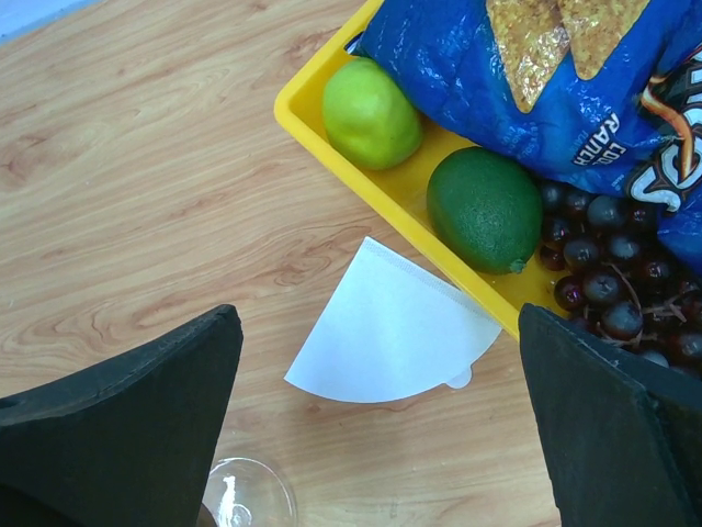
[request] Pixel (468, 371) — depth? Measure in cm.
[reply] Roughly 30.3 cm.
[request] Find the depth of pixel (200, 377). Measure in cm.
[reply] Roughly 12.1 cm.
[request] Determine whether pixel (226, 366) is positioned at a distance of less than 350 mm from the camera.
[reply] Yes.
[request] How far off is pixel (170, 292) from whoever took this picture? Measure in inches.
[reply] Roughly 15.3 in.
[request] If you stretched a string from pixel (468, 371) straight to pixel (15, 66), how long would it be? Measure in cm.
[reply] Roughly 55.0 cm.
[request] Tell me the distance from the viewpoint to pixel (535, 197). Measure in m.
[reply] Roughly 0.259 m.
